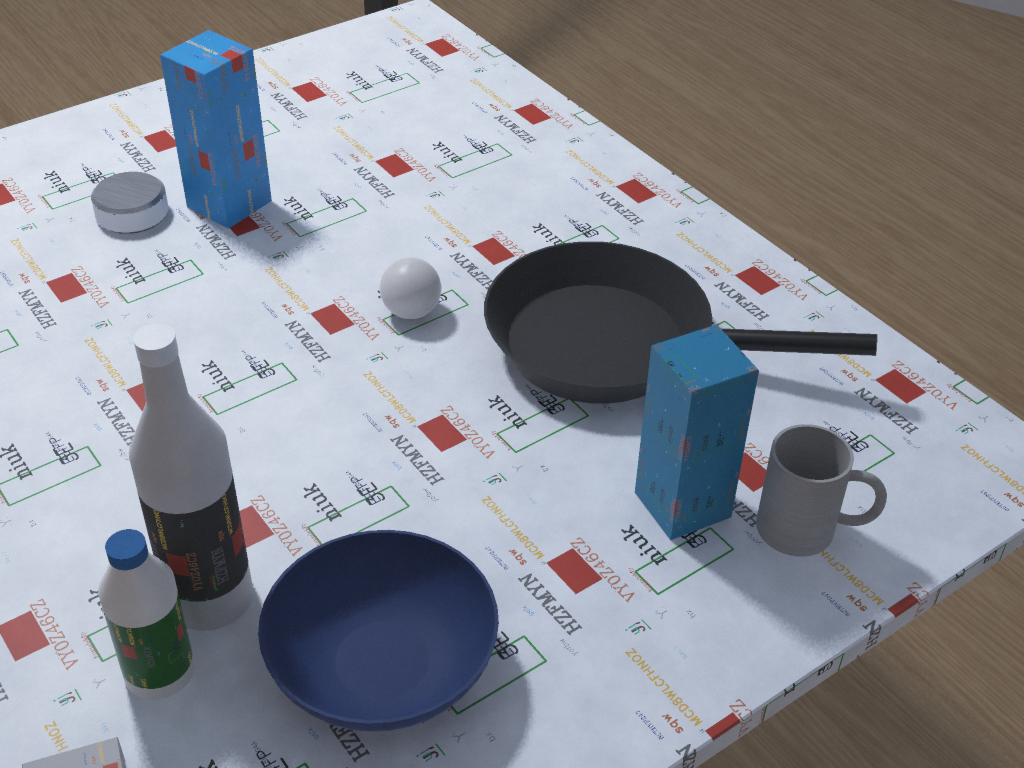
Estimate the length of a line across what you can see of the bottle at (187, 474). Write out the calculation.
True size: about 7.3 cm
Edges: (137, 487), (230, 465)
Size in the image = sqrt((230 - 137)^2 + (487 - 465)^2) = 96 px
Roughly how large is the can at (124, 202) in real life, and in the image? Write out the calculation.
True size: about 8.3 cm
Edges: (93, 209), (165, 195)
Size in the image = sqrt((165 - 93)^2 + (209 - 195)^2) = 73 px
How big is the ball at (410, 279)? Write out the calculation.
True size: about 6.5 cm
Edges: (410, 257), (410, 318)
Size in the image = 318 - 257 = 61 px
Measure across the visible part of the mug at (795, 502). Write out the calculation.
True size: about 11.6 cm
Edges: (759, 534), (852, 453)
Size in the image = sqrt((852 - 759)^2 + (534 - 453)^2) = 123 px
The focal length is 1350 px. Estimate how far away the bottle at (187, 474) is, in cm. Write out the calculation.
Distance = focal length * true size / size in the image = 1350 * 7.3 / 96 = 102.7 cm
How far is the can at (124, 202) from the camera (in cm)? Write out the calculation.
Distance = focal length * true size / size in the image = 1350 * 8.3 / 73 = 153.5 cm
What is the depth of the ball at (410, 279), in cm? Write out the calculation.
Distance = focal length * true size / size in the image = 1350 * 6.5 / 61 = 143.9 cm
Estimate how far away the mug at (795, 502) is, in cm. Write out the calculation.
Distance = focal length * true size / size in the image = 1350 * 11.6 / 123 = 127.3 cm
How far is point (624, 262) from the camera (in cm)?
150.7
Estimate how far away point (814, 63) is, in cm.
362.9
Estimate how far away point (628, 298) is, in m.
1.50
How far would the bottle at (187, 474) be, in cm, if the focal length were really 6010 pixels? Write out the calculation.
Distance = focal length * true size / size in the image = 6010 * 7.3 / 96 = 457.0 cm
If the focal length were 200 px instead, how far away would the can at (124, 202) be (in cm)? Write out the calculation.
Distance = focal length * true size / size in the image = 200 * 8.3 / 73 = 22.7 cm
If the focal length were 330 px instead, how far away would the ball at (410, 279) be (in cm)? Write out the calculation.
Distance = focal length * true size / size in the image = 330 * 6.5 / 61 = 35.2 cm
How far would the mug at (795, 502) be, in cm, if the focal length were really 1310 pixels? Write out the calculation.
Distance = focal length * true size / size in the image = 1310 * 11.6 / 123 = 123.5 cm
